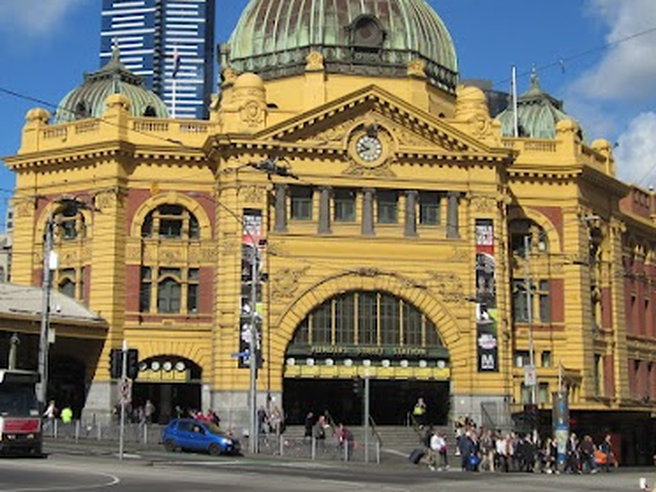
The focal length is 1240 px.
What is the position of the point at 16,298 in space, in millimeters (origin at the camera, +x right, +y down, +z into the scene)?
(-15166, 2586, 60265)

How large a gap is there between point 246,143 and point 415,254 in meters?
10.3

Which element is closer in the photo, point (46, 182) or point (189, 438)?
point (189, 438)

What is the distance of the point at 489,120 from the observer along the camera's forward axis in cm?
6631

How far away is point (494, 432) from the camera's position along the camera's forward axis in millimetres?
56489

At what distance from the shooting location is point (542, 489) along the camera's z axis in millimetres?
37817

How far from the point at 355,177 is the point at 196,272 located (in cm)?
992

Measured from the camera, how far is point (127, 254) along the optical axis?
6493 centimetres

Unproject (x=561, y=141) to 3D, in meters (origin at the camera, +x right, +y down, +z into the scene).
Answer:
(12.95, -5.79, 69.45)

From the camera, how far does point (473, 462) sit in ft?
157

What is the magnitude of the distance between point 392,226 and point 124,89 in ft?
67.8

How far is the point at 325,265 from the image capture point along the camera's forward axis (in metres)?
62.6

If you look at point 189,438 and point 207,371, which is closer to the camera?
point 189,438

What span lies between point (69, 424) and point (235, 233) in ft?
40.6

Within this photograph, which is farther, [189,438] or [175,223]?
[175,223]

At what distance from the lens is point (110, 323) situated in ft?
209

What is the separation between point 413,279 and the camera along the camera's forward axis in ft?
207

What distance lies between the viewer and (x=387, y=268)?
207 ft

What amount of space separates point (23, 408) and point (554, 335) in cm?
3484

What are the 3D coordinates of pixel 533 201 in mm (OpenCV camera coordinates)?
(11312, -2453, 69137)

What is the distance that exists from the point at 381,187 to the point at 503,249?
719 centimetres
